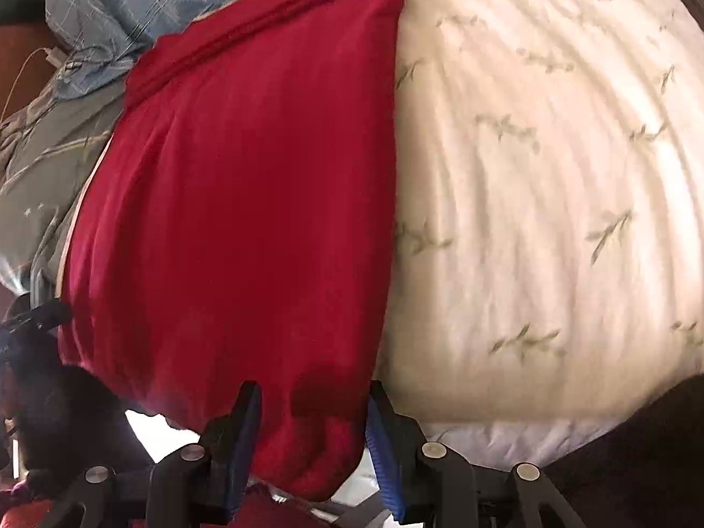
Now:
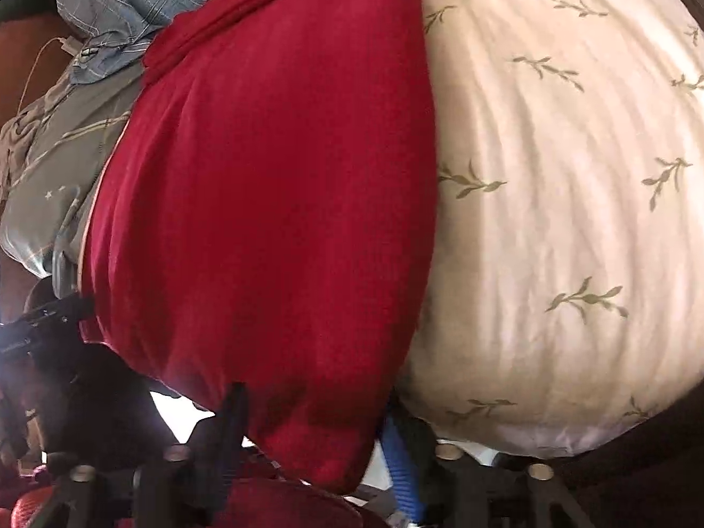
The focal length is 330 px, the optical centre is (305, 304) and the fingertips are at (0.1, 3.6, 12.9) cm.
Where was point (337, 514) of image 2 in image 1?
out of view
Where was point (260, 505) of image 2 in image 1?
[241, 520]
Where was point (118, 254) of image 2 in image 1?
[99, 278]
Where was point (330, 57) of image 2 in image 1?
[307, 101]
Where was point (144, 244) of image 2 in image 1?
[127, 274]
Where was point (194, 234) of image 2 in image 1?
[177, 269]
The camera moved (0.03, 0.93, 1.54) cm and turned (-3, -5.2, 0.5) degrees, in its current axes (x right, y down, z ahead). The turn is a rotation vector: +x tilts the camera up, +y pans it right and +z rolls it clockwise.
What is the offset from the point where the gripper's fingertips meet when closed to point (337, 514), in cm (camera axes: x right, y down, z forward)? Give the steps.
Match in image 1: out of view, so can't triangulate
Depth by eye ≈ 15.5 cm
Right of the camera ≈ 1.8 cm
Down from the camera ≈ 11.6 cm
From the fingertips = (right, down, depth) - fingertips = (1.8, 11.6, 15.5) - (0.1, 3.6, 12.9) = (1.7, 8.0, 2.6) cm
Between the fingers? no
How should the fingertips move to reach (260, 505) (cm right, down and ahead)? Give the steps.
Match in image 1: (241, 520)
Lens distortion: too large to triangulate
Depth by eye ≈ 15.2 cm
Right of the camera ≈ -2.4 cm
Down from the camera ≈ 10.8 cm
From the fingertips = (right, down, depth) - fingertips = (-2.4, 10.8, 15.2) - (0.1, 3.6, 12.9) = (-2.5, 7.2, 2.3) cm
Between the fingers? no
